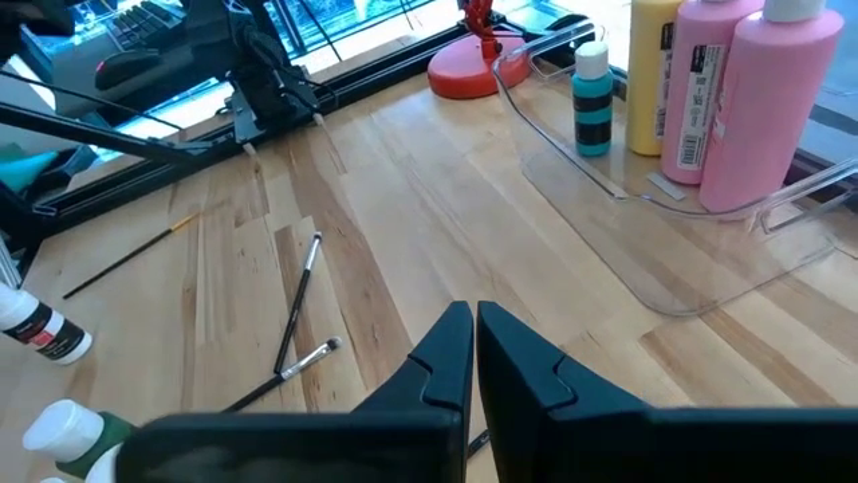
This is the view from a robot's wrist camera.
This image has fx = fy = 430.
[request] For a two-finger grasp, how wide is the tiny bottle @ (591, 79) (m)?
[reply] Approx. 0.033 m.
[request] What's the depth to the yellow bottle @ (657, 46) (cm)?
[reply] Approx. 32.9 cm.
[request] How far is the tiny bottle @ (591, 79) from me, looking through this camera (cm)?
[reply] Approx. 37.0 cm.
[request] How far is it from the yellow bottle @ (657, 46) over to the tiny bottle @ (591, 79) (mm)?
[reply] Approx. 56 mm.
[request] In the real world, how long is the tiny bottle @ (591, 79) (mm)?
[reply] Approx. 104 mm.
